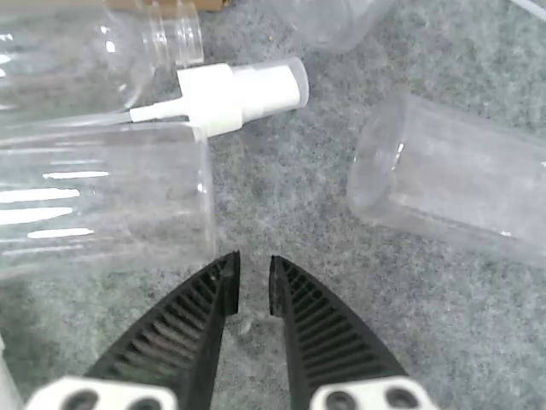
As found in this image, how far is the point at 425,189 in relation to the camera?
158mm

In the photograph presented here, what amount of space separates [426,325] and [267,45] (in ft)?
0.503

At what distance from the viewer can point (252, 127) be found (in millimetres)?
178

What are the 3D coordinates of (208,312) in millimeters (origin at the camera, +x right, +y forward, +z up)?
(-17, 107, -30)

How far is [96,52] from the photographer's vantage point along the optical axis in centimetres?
15.0

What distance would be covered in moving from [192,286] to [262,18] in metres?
0.128

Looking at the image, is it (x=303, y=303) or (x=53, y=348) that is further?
(x=53, y=348)

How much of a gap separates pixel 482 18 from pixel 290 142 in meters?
0.121

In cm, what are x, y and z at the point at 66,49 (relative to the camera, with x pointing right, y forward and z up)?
(-7.8, 15.0, 5.9)

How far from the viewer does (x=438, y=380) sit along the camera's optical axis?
0.189 meters

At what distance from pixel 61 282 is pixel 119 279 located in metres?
0.022

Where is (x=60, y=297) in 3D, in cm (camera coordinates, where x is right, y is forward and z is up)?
(-8.4, 15.5, -3.8)

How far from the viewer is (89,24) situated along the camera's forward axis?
0.494 feet

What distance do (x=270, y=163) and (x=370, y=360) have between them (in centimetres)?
10.8

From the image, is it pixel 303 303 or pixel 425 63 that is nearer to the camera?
pixel 303 303

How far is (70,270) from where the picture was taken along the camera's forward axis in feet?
0.506

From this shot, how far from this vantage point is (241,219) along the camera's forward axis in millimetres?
175

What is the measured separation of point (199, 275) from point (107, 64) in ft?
0.304

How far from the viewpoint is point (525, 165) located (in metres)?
0.161

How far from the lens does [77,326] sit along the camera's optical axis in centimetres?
15.5
